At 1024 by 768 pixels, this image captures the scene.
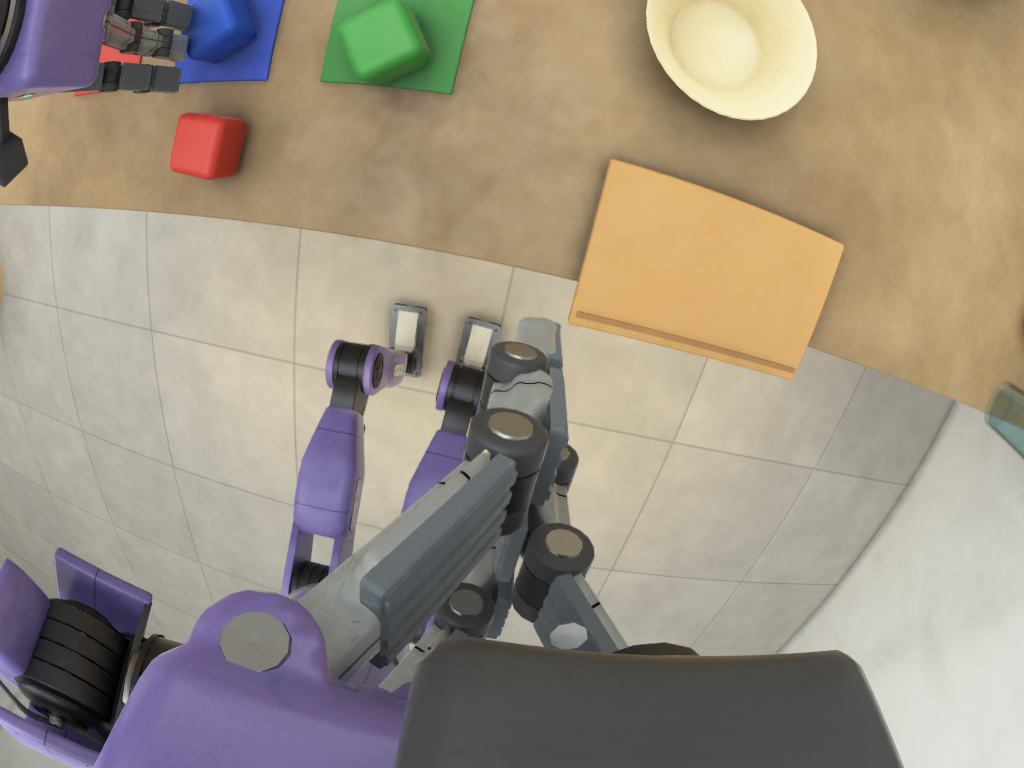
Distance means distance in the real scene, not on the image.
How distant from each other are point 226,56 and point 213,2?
55 mm

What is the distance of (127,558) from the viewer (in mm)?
1938

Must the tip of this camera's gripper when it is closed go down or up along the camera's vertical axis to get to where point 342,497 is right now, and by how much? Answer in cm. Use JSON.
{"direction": "down", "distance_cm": 16.8}

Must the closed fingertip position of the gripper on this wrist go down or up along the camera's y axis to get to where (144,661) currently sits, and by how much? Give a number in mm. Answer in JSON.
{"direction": "down", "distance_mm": 215}

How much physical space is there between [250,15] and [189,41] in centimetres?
5.5

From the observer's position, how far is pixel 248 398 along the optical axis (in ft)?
4.683

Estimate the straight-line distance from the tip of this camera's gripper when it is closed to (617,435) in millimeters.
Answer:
1323

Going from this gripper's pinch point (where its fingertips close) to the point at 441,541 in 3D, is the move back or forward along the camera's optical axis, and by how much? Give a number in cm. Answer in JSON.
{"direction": "back", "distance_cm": 9.2}

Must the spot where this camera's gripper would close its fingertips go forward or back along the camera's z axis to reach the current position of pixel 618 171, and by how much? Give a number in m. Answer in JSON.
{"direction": "forward", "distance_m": 0.167}

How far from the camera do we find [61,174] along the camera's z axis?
1.066 feet

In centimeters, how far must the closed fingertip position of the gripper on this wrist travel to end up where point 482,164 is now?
26.2

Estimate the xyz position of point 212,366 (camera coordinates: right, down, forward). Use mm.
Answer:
(-999, -58, 1380)

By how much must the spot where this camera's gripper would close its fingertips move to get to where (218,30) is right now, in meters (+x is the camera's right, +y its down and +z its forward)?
(-0.226, -0.288, 0.092)

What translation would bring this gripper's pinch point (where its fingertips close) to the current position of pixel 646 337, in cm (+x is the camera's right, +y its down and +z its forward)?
(10.7, -5.6, 22.4)

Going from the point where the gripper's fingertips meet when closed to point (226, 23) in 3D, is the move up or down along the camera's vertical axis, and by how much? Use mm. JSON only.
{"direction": "up", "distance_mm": 292}

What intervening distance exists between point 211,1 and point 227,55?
5.5 centimetres

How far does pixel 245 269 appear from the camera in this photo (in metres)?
1.234

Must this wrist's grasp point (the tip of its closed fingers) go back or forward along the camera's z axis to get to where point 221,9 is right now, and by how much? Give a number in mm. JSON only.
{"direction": "forward", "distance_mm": 84}

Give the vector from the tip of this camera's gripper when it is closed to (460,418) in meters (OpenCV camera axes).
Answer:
(-0.091, 0.041, 0.665)

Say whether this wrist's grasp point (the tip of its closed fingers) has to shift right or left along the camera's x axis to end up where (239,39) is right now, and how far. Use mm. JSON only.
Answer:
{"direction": "left", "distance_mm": 220}
